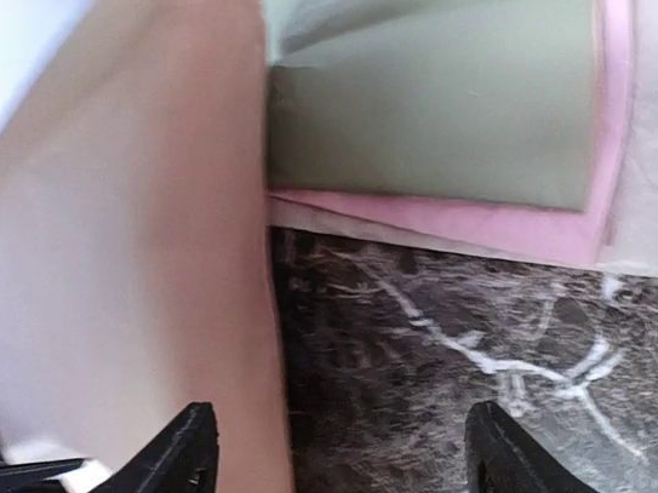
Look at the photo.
Input: how much left or right till im lined up with the green sheet at (433,50)
Report lengths in centimetres.
Output: right by 5.5
Input: Does the pink sheet at (562,238) appear on the left or right relative to the tool tip?
Output: right
Input: What is the distance between the camera and the pink sheet at (562,238)? Report lengths in centimetres.
Output: 15.3
Input: Relative to where the hand is now, is the paper at (651,239) left or right?
Output: right
